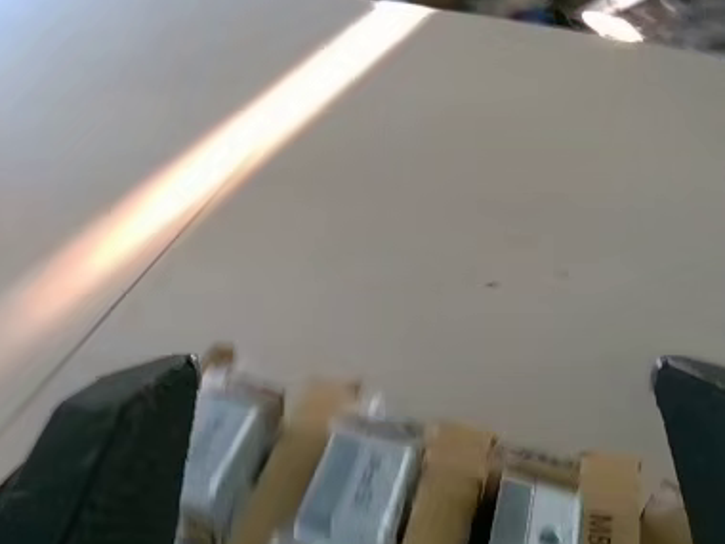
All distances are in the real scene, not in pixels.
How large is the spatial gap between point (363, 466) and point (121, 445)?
137mm

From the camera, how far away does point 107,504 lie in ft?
0.218

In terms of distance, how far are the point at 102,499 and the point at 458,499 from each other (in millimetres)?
155

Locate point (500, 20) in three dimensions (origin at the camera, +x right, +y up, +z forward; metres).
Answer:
(0.116, 0.210, 0.647)

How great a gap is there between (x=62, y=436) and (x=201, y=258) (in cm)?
27.7

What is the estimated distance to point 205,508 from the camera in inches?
7.27

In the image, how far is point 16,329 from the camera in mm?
296

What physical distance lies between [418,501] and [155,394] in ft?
0.455

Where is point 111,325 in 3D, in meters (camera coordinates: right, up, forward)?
(-0.101, -0.022, 0.302)

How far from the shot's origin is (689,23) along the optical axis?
90.3cm

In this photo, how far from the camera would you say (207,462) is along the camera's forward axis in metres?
0.196

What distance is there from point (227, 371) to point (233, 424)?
28 mm

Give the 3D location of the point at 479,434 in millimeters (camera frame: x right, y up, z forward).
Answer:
(35, -49, 225)

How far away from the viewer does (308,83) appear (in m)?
0.505

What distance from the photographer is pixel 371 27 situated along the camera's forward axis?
603 millimetres

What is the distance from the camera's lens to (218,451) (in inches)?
7.82

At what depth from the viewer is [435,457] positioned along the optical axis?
217 millimetres

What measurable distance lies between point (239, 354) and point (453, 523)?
0.127 meters
